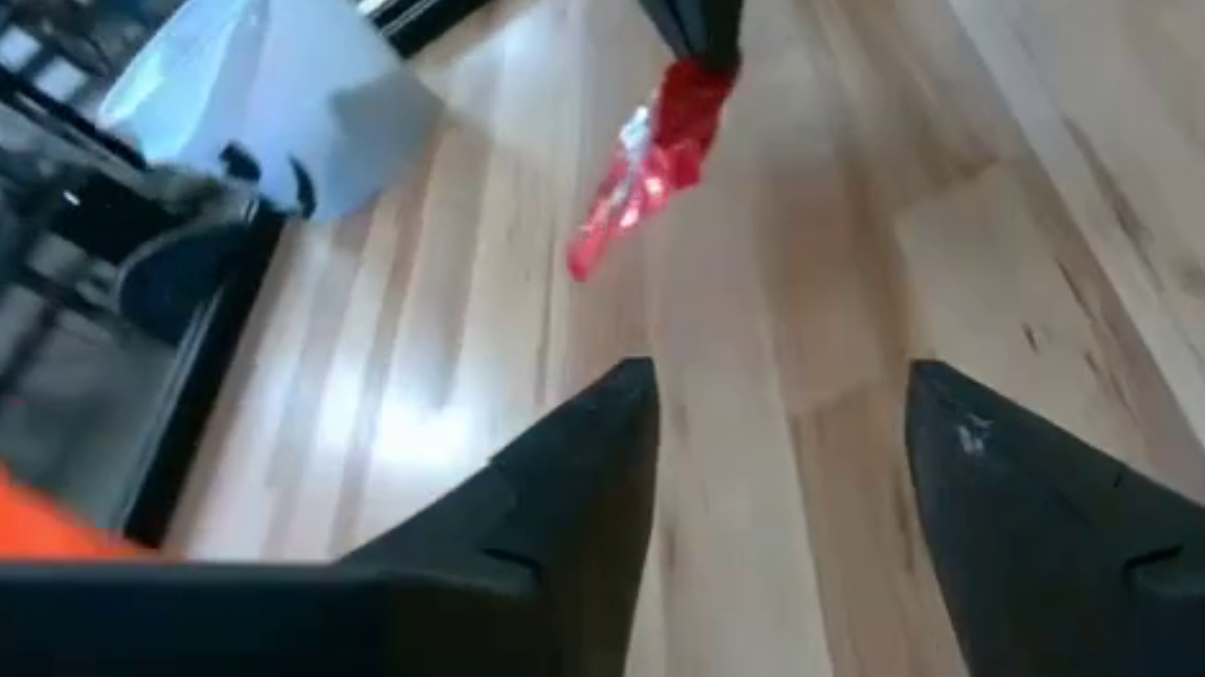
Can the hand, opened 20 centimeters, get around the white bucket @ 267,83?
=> yes
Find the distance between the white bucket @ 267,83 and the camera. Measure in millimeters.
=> around 402 millimeters
